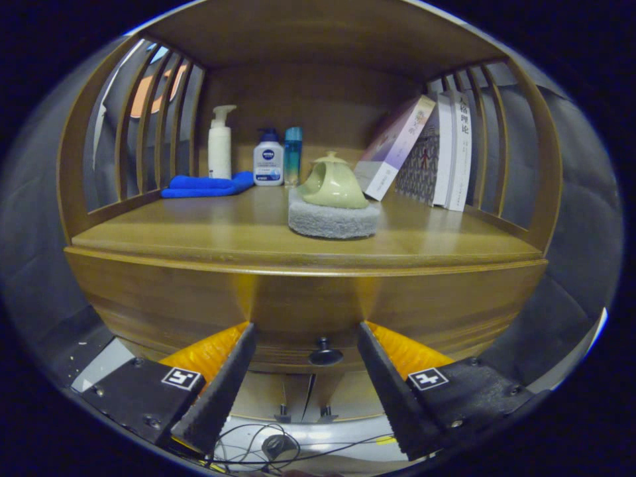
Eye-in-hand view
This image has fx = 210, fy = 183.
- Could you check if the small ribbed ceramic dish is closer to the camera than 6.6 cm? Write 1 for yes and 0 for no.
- no small ribbed ceramic dish in this image
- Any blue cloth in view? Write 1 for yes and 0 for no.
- 1
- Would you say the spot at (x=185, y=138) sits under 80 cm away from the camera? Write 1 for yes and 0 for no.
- 1
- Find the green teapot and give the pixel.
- (x=334, y=183)
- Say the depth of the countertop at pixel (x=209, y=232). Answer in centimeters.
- 14.9 cm
